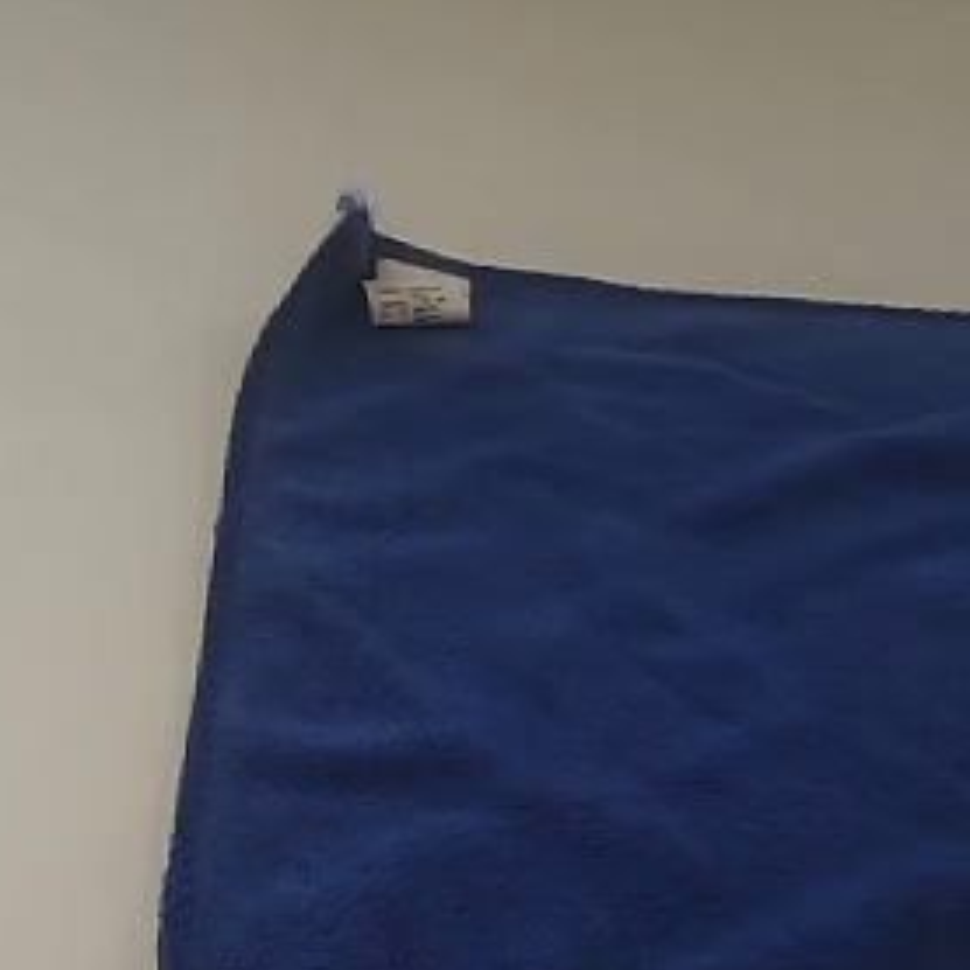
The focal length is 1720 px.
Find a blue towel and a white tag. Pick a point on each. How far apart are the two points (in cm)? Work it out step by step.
Blue towel: pixel (835, 740), depth ≈ 32.0 cm
White tag: pixel (414, 295), depth ≈ 42.0 cm
Difference across the image ≈ 12.7 cm
Depth difference = 42.0 - 32.0 = 10.0 cm
Distance = √(difference across the image² + depth difference²) = √(12.7² + 10.0²) = 16.2 cm
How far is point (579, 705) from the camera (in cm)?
32.3
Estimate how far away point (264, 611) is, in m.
0.338
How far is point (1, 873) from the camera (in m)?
0.288
